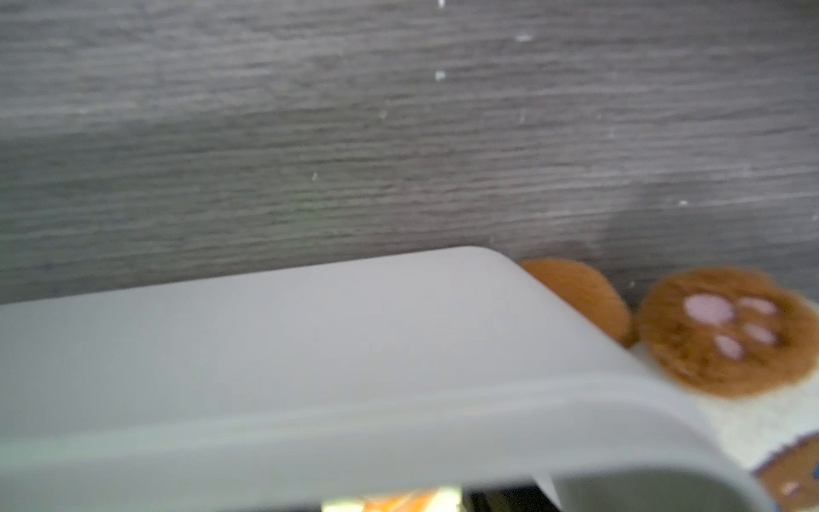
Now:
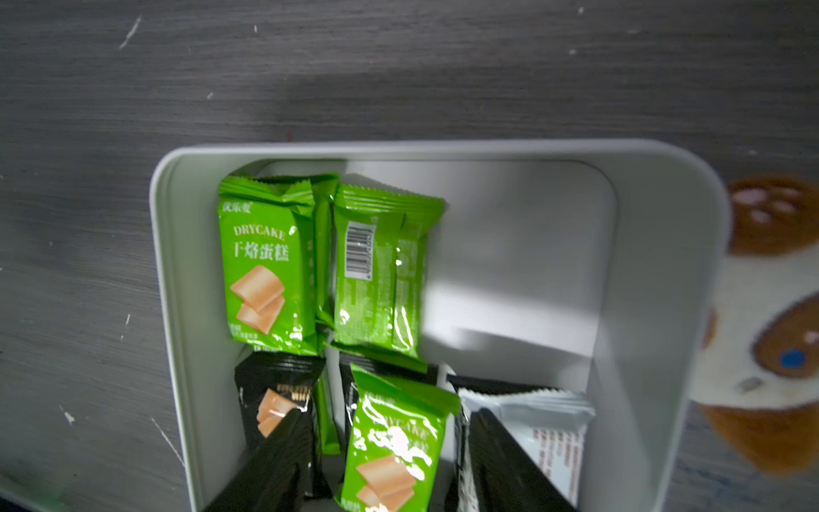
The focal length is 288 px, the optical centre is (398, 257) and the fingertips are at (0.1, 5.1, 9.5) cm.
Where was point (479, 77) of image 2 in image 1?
[298, 126]
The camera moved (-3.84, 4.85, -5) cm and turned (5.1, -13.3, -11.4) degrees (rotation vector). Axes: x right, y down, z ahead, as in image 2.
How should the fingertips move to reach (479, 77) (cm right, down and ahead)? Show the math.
In image 1: (298, 126)
Lens distortion: small
Without the rotation = (298, 126) rotated by (-5.1, 13.3, 11.4) degrees = (393, 151)
Shift in x = 393 - 479 = -86 px
Pixels from centre = 393 - 398 = -5 px
Depth = (focal length · move right - pixels from centre · move ahead) / shift = (288 · (-3.84) - (-5) · (-5)) / (-86) = (-1105.92 - 25) / (-86) = -1130.92 / (-86) = 13.2 cm
Right of the camera ≈ 3.8 cm
Down from the camera ≈ -7.7 cm
Offset = (right, down, depth) - fingertips = (3.8, -7.7, 13.2) - (0.1, 5.1, 9.5) = (3.7, -12.8, 3.7) cm
Would the fingertips close on that exact spot? no
